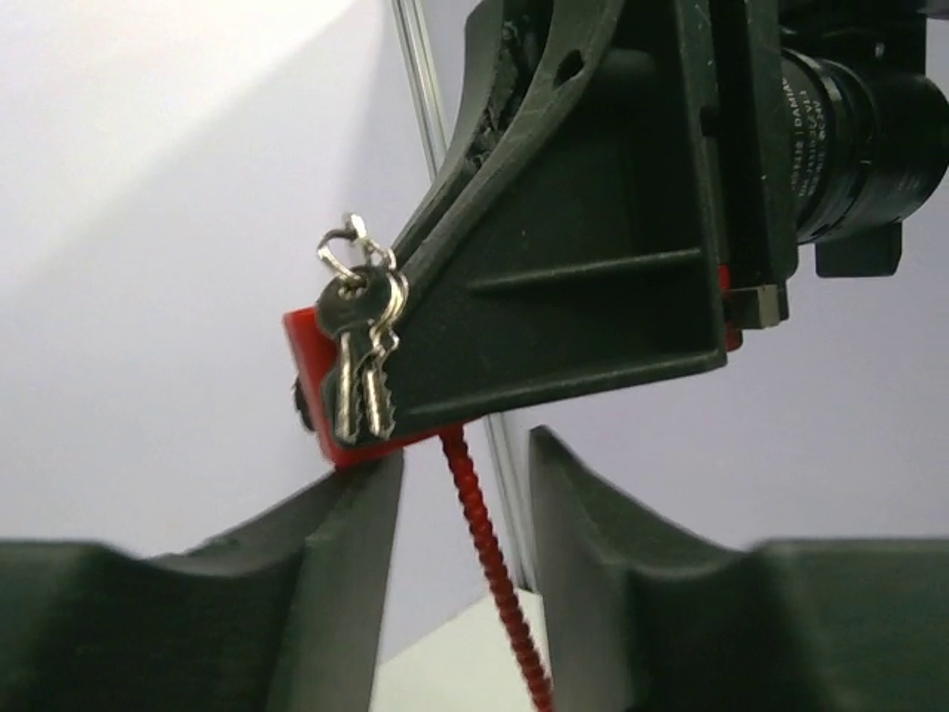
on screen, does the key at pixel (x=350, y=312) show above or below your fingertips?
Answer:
above
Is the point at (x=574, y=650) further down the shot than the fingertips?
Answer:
yes
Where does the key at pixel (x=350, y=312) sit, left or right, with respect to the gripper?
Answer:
left
